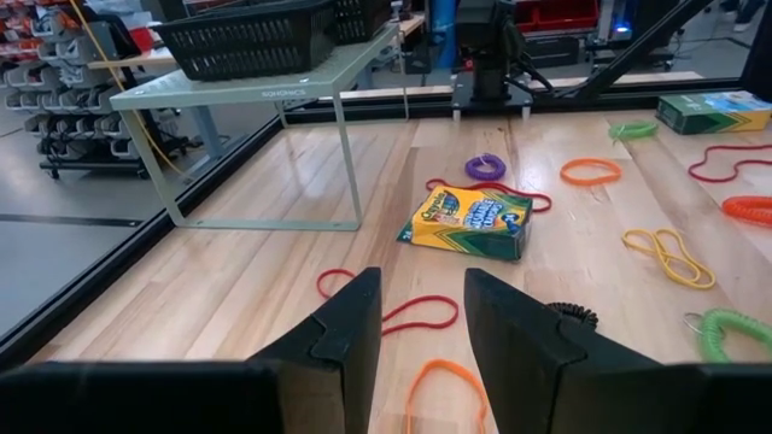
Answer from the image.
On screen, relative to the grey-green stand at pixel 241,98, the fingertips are lower.
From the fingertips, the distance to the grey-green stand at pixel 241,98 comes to 30 centimetres.
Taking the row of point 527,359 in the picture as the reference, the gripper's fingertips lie above it.
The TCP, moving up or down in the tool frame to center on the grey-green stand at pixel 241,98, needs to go 4 centimetres up.
